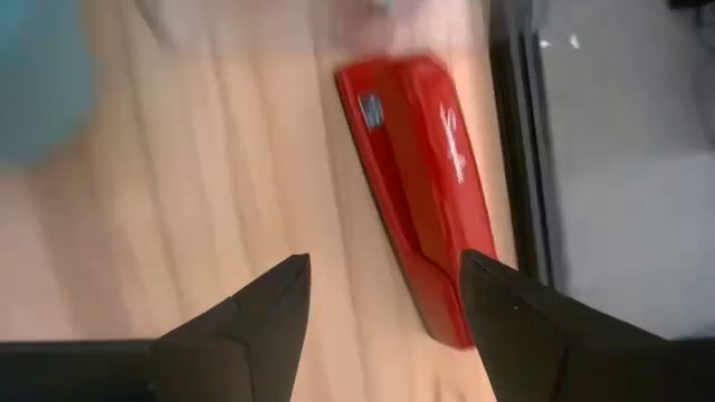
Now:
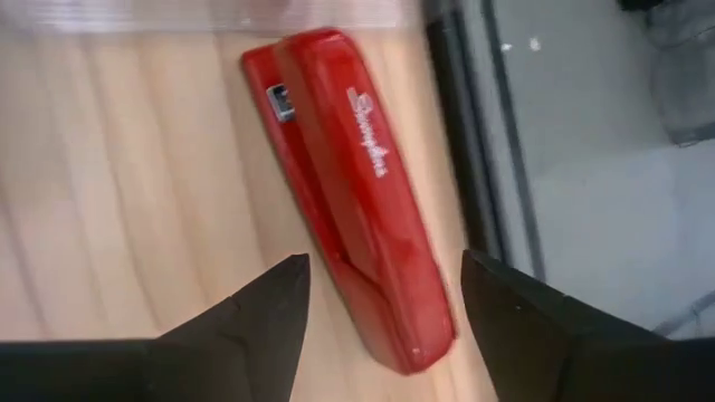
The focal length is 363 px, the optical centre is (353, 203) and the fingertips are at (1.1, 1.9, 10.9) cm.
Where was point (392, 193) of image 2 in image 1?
[468, 197]
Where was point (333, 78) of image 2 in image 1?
[426, 100]
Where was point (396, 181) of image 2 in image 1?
[471, 186]
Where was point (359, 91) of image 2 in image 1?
[447, 110]
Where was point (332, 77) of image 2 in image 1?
[425, 99]
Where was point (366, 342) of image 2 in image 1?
[425, 321]
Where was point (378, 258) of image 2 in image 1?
[449, 250]
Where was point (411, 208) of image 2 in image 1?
[482, 210]
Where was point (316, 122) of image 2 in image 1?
[411, 136]
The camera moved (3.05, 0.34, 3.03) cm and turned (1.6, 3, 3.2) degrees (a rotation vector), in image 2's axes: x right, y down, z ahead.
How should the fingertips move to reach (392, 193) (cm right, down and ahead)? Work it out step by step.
Same point in image 1: (468, 197)
Lens distortion: small
With the camera's turn undone = (468, 197) rotated by (-1.6, -3, -3.2) degrees = (447, 201)
Disparity in x = 447 - 392 = 55 px
Pixels from centre = 447 - 353 = 94 px
Depth = (focal length * move right - pixels from centre * move ahead) / disparity = (363 * 3.05 - 94 * 3.03) / 55 = (1107.15 - 284.82) / 55 = 822.33 / 55 = 15.0 cm
Right of the camera = (x - centre x) * depth / focal length = (392 - 353) * 15.0 / 363 = 1.6 cm
Down from the camera = (y - centre y) * depth / focal length = (193 - 203) * 15.0 / 363 = -0.4 cm
Offset = (right, down, depth) - fingertips = (1.6, -0.4, 15.0) - (1.1, 1.9, 10.9) = (0.5, -2.3, 4.1) cm
Between the fingers? no
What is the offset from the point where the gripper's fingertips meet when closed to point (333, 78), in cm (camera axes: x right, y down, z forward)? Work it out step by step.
Same point in image 1: (426, 100)
Lens distortion: small
With the camera's turn undone = (426, 100) rotated by (-1.6, -3, -3.2) degrees = (400, 108)
Disparity in x = 400 - 333 = 67 px
Pixels from centre = 400 - 353 = 47 px
Depth = (focal length * move right - pixels from centre * move ahead) / disparity = (363 * 3.05 - 47 * 3.03) / 67 = (1107.15 - 142.41) / 67 = 964.74 / 67 = 14.4 cm
Right of the camera = (x - centre x) * depth / focal length = (333 - 353) * 14.4 / 363 = -0.8 cm
Down from the camera = (y - centre y) * depth / focal length = (78 - 203) * 14.4 / 363 = -5.0 cm
Offset = (right, down, depth) - fingertips = (-0.8, -5.0, 14.4) - (1.1, 1.9, 10.9) = (-1.9, -6.9, 3.5) cm
Between the fingers? no
